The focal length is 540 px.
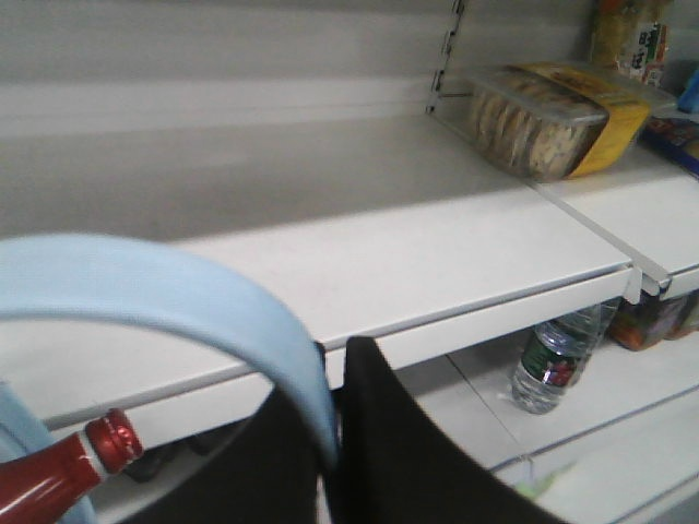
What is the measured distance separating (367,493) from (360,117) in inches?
26.09

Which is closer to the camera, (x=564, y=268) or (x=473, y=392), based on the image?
(x=564, y=268)

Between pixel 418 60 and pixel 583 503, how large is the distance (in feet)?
2.022

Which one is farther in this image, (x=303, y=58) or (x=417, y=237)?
(x=303, y=58)

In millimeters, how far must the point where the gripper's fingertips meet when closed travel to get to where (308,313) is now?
280

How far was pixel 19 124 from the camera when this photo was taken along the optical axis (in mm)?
543

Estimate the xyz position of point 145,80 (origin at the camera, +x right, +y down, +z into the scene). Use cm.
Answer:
(-20.2, -17.1, 57.3)

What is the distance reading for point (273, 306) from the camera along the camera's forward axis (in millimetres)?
100

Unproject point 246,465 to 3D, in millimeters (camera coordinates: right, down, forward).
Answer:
(-12, 29, 70)

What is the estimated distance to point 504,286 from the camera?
17.88 inches

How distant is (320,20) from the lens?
2.002ft

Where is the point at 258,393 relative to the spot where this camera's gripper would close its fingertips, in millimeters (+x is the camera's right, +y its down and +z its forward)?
(-53, 71, 240)

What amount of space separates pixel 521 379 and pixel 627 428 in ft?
0.544

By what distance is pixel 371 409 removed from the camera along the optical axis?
3.37 inches

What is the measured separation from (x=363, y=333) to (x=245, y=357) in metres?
0.311

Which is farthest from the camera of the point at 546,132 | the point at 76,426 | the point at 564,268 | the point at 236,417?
the point at 546,132

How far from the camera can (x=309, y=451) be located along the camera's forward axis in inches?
3.00

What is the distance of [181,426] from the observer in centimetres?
34.2

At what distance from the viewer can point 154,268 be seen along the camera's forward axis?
92mm

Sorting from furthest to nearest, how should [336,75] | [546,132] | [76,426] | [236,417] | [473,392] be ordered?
[473,392] > [336,75] > [546,132] > [236,417] > [76,426]

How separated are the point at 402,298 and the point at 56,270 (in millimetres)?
355

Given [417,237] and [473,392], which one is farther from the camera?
[473,392]

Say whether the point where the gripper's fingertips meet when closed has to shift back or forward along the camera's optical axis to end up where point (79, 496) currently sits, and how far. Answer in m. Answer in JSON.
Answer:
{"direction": "forward", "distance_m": 0.093}

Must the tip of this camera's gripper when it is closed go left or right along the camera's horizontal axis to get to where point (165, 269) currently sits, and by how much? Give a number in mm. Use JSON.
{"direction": "left", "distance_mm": 30}

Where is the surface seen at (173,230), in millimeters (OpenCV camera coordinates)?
(-140, -9, 460)

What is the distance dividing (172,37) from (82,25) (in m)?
0.084

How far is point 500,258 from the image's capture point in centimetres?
48.8
